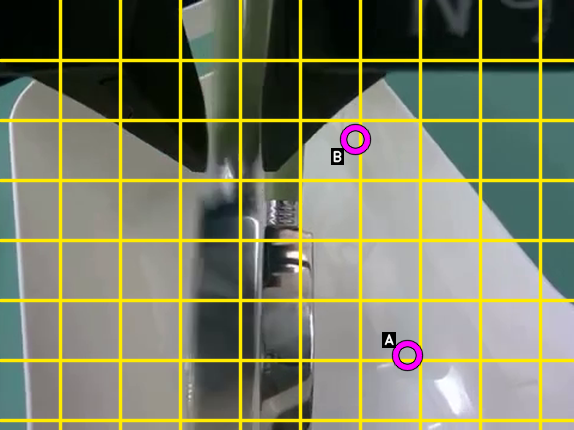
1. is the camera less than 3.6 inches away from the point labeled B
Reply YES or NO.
NO.
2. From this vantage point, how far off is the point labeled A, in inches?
6.7
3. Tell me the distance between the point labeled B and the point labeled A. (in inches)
4.6
